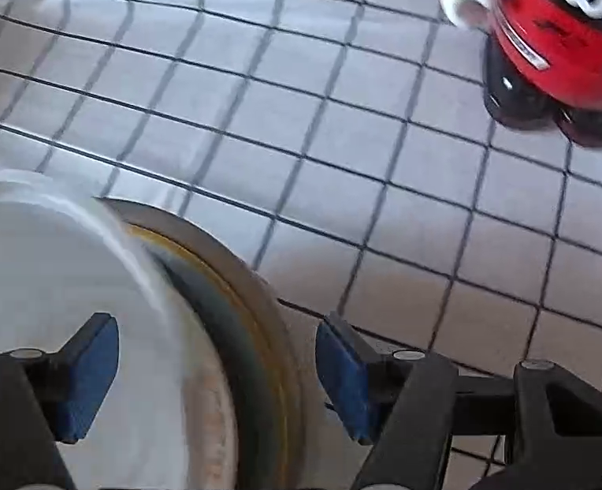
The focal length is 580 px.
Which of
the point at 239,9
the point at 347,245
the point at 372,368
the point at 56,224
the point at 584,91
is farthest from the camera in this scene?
the point at 239,9

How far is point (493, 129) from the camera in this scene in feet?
1.028

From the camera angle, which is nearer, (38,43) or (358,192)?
(358,192)

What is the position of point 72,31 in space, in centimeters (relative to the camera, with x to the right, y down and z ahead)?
(-15.2, -14.3, 35.7)

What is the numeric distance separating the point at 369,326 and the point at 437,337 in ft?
0.112

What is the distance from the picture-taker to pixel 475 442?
0.258m

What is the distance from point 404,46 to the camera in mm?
334

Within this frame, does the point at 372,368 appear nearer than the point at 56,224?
Yes

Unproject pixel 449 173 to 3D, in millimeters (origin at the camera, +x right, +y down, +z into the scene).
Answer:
(80, -37, 307)

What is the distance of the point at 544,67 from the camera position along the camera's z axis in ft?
0.796

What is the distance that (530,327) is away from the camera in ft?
0.911

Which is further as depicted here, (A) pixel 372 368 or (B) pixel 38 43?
(B) pixel 38 43

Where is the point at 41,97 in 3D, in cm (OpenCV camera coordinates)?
(-16.4, -9.3, 34.0)

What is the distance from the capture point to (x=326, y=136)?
31.8cm

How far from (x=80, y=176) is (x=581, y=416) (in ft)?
0.983

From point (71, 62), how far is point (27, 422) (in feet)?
1.090

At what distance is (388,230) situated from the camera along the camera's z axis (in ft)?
0.980

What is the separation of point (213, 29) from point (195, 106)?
5.7cm

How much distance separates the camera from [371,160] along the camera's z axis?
31.2 centimetres

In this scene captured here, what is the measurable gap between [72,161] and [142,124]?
4.7cm

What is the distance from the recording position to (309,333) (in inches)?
11.19

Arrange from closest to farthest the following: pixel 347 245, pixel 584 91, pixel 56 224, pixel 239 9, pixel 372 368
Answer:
1. pixel 372 368
2. pixel 56 224
3. pixel 584 91
4. pixel 347 245
5. pixel 239 9

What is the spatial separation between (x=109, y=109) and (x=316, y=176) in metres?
0.132
